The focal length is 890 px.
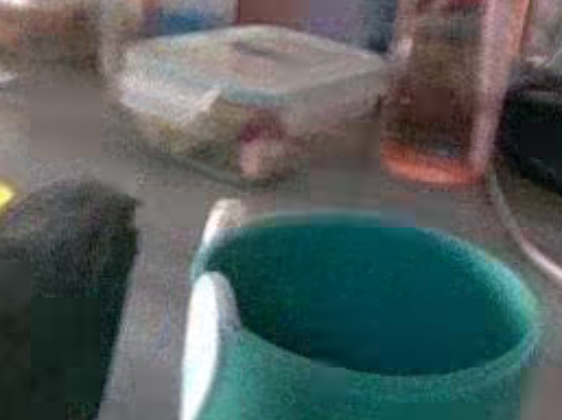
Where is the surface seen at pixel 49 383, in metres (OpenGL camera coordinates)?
(-0.019, -0.014, -0.075)

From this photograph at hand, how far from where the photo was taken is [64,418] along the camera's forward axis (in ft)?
0.260

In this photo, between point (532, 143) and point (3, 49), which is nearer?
point (532, 143)

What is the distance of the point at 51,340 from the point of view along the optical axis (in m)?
0.075

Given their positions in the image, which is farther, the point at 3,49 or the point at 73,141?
the point at 3,49

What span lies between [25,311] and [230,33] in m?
0.505

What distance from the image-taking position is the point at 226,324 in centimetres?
17.4

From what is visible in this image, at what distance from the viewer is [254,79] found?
1.574 ft

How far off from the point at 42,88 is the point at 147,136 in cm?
14.1

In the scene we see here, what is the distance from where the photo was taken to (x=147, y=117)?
48.8 centimetres

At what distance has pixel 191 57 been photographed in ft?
1.662

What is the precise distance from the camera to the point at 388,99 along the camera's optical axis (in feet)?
1.772

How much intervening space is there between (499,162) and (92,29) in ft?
1.048

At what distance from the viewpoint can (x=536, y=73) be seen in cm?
53.8

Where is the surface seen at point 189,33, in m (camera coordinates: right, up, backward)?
(-0.061, 0.118, -0.595)

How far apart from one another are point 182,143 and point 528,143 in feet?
0.685

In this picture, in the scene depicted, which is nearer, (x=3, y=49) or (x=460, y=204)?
(x=460, y=204)

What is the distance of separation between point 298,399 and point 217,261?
0.057 m

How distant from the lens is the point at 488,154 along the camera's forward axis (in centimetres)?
53.5

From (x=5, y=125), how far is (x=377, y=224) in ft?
1.180

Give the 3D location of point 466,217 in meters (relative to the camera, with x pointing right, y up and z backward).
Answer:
(0.101, -0.004, -0.475)
